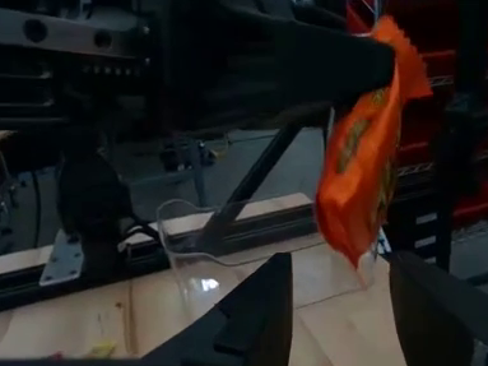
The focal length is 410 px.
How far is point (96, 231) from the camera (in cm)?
55.0
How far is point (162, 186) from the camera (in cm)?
313.7
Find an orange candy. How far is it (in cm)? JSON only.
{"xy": [362, 146], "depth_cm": 11.8}
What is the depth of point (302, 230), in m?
0.649
